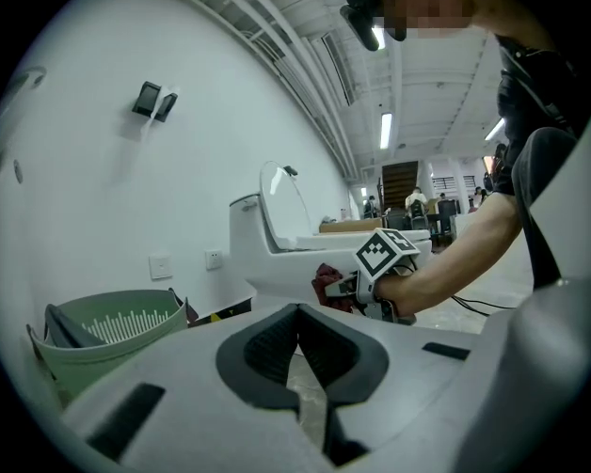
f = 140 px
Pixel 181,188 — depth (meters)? Maybe 0.524 meters.
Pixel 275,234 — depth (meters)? Maybe 0.483 meters.
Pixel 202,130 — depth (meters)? Maybe 0.591 meters.
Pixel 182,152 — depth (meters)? Maybe 0.512 meters.
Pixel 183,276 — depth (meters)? Maybe 0.519 meters.
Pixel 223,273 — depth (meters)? Maybe 0.699 meters.
